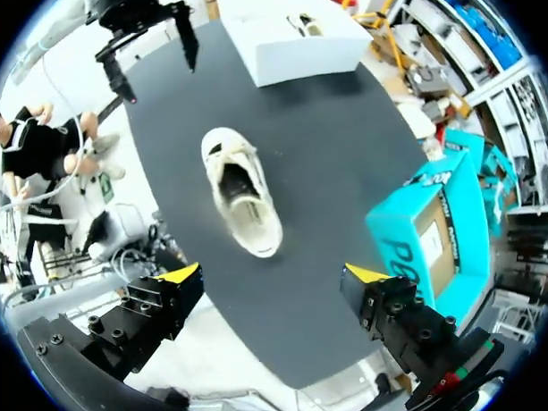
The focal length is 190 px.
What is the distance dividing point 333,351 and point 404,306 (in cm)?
47.8

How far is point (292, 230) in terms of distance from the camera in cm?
37.9

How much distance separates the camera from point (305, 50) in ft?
0.960

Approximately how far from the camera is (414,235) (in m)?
0.235

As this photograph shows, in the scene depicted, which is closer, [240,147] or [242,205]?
[240,147]

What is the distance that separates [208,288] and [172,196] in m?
0.216

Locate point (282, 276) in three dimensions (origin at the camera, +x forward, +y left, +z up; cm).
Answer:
(37.4, -1.8, -14.7)

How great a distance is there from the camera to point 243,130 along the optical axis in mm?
385

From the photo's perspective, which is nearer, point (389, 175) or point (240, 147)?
point (240, 147)

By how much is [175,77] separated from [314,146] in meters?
0.429

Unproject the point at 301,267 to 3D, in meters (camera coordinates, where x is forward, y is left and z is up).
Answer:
(0.376, -0.057, -0.129)

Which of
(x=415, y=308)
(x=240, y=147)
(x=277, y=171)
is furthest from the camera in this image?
(x=277, y=171)

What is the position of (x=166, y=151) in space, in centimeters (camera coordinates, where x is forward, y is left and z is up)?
(37.7, 24.9, 12.5)

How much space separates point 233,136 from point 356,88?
358mm

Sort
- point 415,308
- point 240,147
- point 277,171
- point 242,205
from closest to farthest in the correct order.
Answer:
point 415,308
point 240,147
point 242,205
point 277,171

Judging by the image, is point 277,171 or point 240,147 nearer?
point 240,147

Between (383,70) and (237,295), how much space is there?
6.581 feet

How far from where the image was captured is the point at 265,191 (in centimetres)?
31.5

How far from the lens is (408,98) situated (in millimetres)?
1031

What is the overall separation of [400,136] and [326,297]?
1.484 feet

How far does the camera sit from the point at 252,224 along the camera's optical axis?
1.143 feet

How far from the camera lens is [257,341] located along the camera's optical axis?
1.194ft

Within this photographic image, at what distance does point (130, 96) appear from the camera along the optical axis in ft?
0.515
